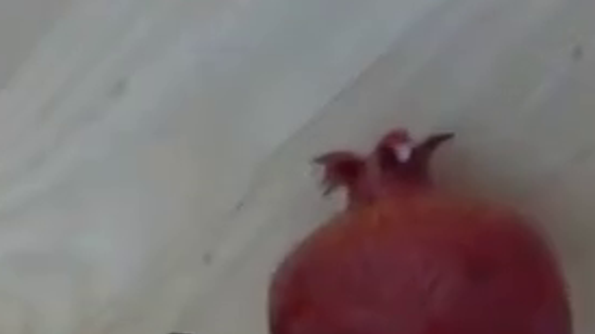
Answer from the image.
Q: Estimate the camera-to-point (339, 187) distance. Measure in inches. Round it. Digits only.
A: 5
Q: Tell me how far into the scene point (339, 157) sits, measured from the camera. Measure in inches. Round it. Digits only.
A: 5
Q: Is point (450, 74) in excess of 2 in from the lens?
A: yes
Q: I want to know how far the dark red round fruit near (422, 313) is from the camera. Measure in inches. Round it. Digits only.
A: 3
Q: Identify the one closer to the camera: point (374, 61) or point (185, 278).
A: point (374, 61)
